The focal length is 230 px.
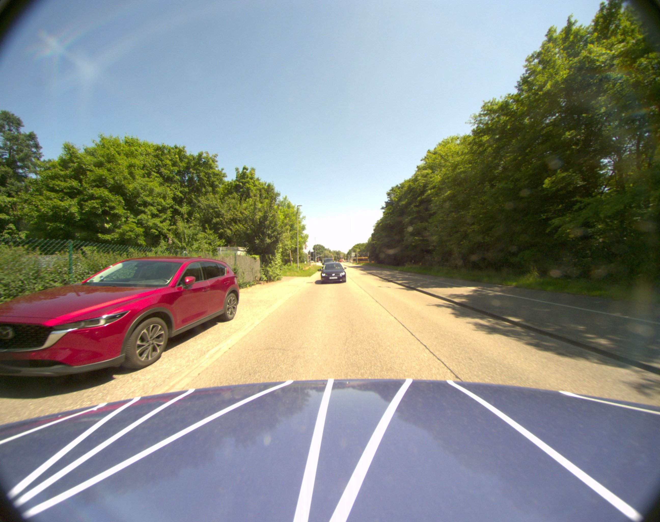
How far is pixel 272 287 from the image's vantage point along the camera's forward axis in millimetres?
14715

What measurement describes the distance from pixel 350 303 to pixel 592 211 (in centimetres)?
900

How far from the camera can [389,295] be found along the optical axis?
11542mm

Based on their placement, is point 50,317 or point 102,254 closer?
point 50,317

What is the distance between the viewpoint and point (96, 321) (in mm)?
2906

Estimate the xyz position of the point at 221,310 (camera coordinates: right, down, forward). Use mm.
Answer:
(-2668, 1126, 5629)

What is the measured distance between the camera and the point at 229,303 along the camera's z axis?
6.07m

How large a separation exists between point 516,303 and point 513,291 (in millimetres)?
3132

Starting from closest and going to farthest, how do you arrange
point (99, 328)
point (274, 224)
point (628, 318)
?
point (99, 328), point (628, 318), point (274, 224)

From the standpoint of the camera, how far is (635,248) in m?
9.23

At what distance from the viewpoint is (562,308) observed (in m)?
7.45

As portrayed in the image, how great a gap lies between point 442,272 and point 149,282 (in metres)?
21.0

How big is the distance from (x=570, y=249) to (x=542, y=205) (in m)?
3.02

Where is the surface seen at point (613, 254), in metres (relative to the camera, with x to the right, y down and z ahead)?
(12.88, -0.42, 10.60)

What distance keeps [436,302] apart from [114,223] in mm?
22935

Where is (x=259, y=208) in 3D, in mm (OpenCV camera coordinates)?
(-4681, -3559, 15140)

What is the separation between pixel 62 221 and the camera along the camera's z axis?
55.1 feet

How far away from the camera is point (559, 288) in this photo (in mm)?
9994

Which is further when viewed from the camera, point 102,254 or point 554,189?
point 102,254

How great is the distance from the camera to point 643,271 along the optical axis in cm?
876

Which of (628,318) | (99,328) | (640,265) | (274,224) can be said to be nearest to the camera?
(99,328)

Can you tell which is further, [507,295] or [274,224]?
[274,224]

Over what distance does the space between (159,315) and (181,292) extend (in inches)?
22.4
